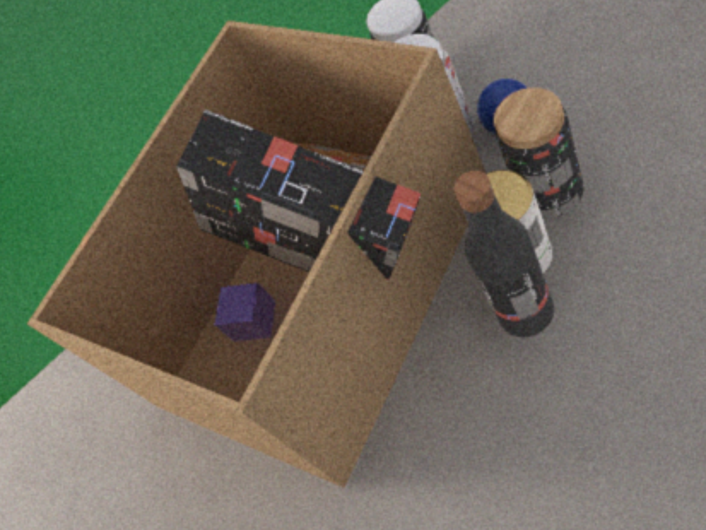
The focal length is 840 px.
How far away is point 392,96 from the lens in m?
0.885

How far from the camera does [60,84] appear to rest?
8.689ft

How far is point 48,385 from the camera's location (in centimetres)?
104.7

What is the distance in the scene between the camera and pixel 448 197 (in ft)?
2.895

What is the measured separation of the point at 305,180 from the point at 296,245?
0.096 meters

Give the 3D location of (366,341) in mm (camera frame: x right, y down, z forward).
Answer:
(13, 73, 806)

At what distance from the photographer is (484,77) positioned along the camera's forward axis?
1.040 m

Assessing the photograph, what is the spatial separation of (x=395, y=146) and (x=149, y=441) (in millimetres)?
446

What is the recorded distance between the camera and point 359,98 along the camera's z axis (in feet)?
3.016

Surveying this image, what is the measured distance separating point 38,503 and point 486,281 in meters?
0.575

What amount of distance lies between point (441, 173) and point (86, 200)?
5.558 ft

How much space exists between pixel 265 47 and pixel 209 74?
0.068 metres

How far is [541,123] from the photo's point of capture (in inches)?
31.34

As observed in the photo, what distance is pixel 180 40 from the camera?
8.357 feet

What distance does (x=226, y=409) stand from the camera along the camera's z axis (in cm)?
69.1

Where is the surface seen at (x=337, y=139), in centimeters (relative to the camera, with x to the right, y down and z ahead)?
(-1.9, -15.4, 103.1)

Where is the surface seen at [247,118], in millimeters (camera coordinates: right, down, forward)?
(-122, -169, 973)

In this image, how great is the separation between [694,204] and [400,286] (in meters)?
0.318
